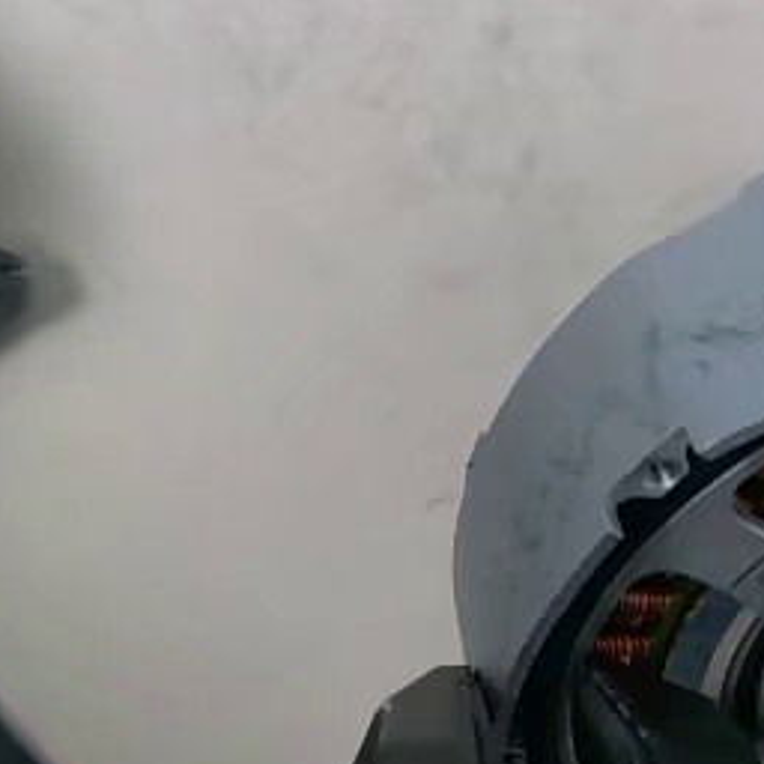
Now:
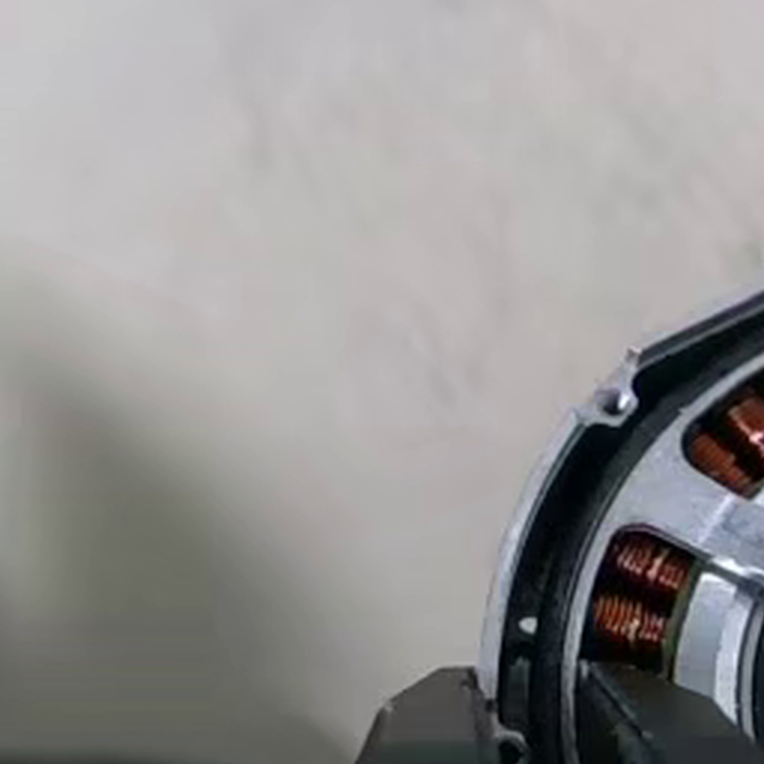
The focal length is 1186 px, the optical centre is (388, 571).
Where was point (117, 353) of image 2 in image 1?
out of view
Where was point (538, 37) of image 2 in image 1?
out of view
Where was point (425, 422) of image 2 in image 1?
[170, 60]
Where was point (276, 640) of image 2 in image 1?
[25, 199]
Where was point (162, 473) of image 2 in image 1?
out of view
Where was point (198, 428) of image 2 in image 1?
out of view
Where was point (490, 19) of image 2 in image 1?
out of view
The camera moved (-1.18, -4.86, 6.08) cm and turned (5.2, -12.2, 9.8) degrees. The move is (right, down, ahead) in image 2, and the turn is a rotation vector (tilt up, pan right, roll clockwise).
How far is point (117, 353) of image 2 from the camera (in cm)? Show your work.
Match in image 1: out of view, so can't triangulate
Depth ~ 19.2 cm
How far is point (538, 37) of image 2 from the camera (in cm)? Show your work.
Match in image 1: out of view, so can't triangulate
Depth ~ 18.0 cm
